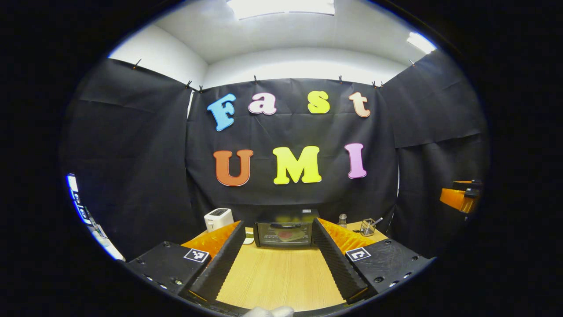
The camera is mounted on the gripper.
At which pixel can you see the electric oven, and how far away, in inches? (285, 233), 24.1 inches
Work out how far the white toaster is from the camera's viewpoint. The depth is 27.6 inches.
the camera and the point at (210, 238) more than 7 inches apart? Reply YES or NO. NO
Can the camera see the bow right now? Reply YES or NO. NO
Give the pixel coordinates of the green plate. I don't see the green plate anywhere in the frame.
